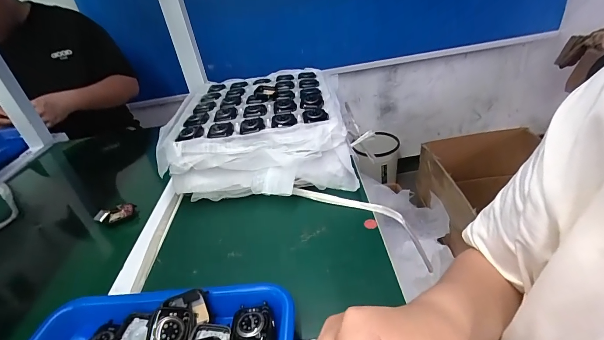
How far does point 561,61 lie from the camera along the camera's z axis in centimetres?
108.2

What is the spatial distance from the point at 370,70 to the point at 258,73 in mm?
385

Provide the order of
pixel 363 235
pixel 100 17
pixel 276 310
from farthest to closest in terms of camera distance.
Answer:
pixel 100 17 > pixel 363 235 > pixel 276 310

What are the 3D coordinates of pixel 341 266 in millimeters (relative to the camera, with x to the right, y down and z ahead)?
(45, 111, 363)

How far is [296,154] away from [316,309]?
0.208 m

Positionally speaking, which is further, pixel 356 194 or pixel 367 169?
pixel 367 169

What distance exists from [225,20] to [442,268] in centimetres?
81.2

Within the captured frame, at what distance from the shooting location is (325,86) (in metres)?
0.549

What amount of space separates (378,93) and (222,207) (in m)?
0.844

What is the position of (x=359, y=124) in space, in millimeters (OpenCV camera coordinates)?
(224, -178, 1230)

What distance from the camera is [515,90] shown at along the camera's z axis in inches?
49.97

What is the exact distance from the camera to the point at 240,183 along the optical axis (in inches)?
17.82

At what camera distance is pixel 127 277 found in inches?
15.59

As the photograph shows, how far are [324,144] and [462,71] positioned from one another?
3.300 ft

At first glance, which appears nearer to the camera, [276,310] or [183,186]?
[276,310]

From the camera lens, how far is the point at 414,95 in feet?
3.932

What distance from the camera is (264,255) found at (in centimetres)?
38.8

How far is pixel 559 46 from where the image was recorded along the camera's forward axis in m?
1.196

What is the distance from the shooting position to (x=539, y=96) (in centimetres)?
128.3

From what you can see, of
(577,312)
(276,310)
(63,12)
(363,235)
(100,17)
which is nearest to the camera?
(577,312)

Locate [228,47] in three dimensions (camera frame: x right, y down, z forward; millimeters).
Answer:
(-218, -365, 939)

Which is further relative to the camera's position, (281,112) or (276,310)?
(281,112)

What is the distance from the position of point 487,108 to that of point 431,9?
2.438 feet
